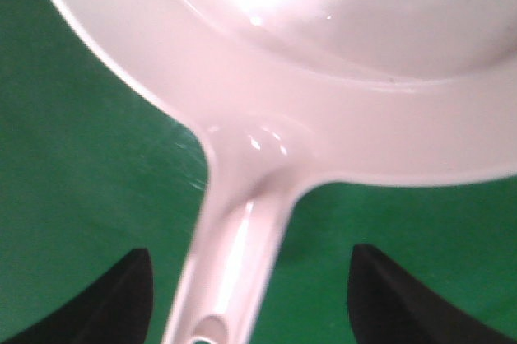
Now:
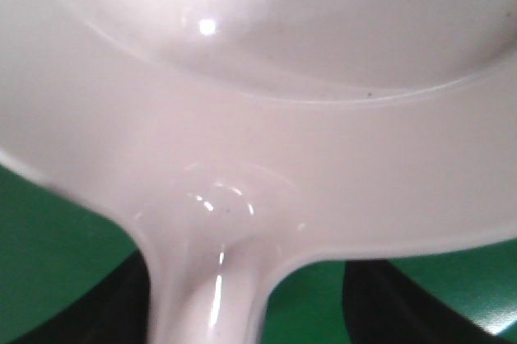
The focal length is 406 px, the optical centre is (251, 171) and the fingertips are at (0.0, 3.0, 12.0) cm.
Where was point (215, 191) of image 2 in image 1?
[261, 133]
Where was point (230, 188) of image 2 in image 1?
[272, 133]
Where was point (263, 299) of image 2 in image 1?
[285, 208]
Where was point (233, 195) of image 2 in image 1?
[273, 138]
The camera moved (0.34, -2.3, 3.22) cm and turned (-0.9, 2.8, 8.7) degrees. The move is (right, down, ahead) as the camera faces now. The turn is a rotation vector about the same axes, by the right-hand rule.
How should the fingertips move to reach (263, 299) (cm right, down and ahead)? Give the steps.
Same point in image 1: (285, 208)
Lens distortion: small
Corrected for the turn = (285, 208) rotated by (0.9, -2.8, -8.7) degrees = (270, 197)
Shift in y = 197 - 299 = -102 px
Pixels from centre = 197 - 171 = 26 px
Depth = (focal length * move down - pixels from centre * move ahead) / shift = (406 * (-2.3) - 26 * 3.22) / (-102) = (-933.8 - 83.72) / (-102) = -1017.52 / (-102) = 10.0 cm
Right of the camera = (x - centre x) * depth / focal length = (263 - 251) * 10.0 / 406 = 0.3 cm
Down from the camera = (y - centre y) * depth / focal length = (299 - 171) * 10.0 / 406 = 3.2 cm
Offset = (right, down, depth) - fingertips = (0.3, 3.2, 10.0) - (0.0, 3.0, 12.0) = (0.3, 0.2, -2.0) cm
Is that point where the fingertips would close? yes
